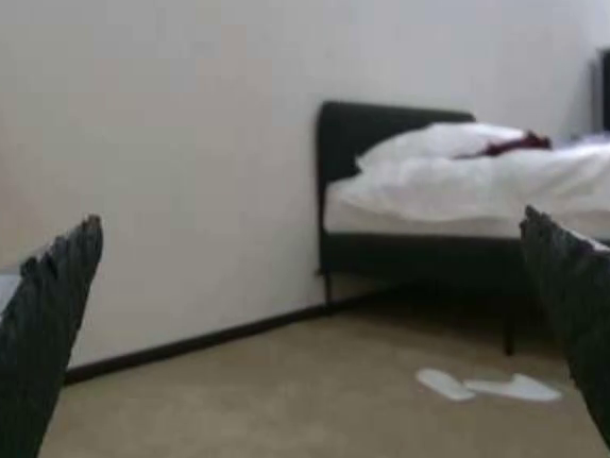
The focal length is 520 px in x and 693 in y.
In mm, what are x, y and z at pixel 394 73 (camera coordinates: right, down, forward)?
(512, -671, 3031)

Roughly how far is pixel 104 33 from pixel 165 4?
283 millimetres

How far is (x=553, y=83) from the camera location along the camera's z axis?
169.71 inches

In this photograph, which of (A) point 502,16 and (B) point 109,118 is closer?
(B) point 109,118

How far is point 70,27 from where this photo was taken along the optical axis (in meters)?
1.846

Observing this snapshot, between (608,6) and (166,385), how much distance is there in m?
5.069

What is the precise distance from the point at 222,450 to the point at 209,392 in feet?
1.274

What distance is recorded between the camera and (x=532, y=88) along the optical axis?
13.438 feet

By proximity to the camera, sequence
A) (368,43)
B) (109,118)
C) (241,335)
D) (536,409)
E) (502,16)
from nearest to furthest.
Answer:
(536,409) < (109,118) < (241,335) < (368,43) < (502,16)

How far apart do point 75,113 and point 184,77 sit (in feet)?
1.555

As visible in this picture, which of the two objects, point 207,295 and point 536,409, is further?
point 207,295

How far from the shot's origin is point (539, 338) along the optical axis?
2042 mm

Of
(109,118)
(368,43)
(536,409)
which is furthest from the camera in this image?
(368,43)

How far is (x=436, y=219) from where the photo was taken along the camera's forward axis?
212.4 cm

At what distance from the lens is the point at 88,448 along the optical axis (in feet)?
4.444

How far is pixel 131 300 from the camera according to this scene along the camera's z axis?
198.3cm

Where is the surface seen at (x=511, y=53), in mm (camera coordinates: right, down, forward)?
(1506, -964, 3900)

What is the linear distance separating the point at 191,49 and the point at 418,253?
1154mm

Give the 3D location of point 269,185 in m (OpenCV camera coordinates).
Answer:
(-0.170, -0.154, 2.435)

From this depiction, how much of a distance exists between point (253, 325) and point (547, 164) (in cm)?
128.9

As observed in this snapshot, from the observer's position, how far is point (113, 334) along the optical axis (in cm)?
193.3

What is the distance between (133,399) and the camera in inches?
66.53

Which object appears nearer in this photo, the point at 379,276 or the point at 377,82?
the point at 379,276
